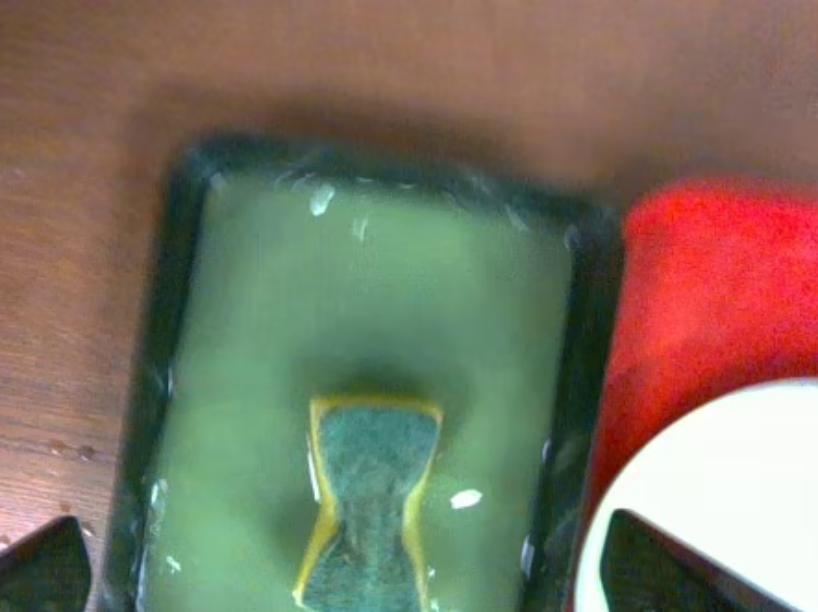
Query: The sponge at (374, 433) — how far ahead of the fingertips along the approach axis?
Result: 137 mm
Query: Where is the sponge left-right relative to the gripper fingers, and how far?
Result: Right by 10 mm
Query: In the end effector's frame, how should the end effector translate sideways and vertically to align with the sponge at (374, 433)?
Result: Right by 10 mm and down by 76 mm
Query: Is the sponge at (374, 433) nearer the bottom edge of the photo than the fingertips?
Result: No
